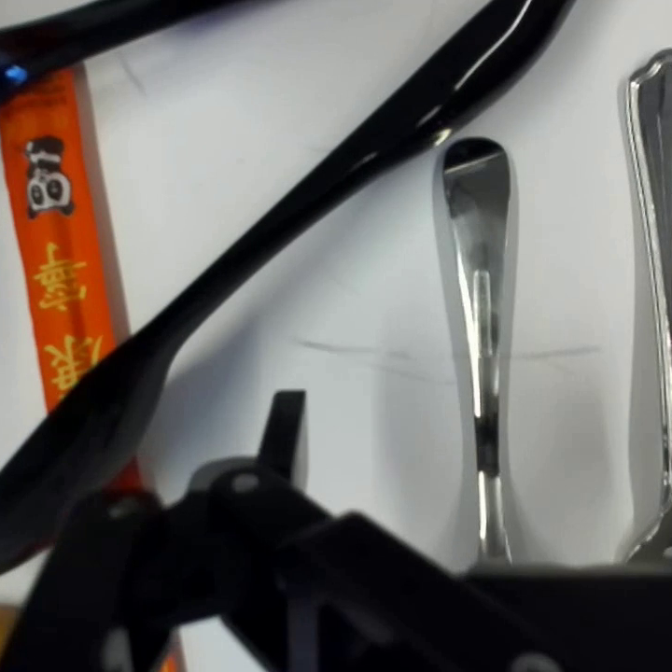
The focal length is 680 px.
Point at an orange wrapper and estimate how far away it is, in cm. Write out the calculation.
Location: (57, 232)
Endpoints: (19, 246), (97, 234)
Apparent span = √((97 - 19)² + (246 - 234)²) = 79 px
Actual span ≈ 2.3 cm
Depth = focal length · actual span / apparent span = 680 · 2.3 / 79 = 19.8 cm
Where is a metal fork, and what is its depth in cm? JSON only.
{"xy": [665, 168], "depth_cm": 19.0}
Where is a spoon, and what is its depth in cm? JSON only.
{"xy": [490, 262], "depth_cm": 19.4}
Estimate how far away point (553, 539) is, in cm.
19.1
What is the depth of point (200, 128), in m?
0.203
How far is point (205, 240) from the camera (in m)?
0.202
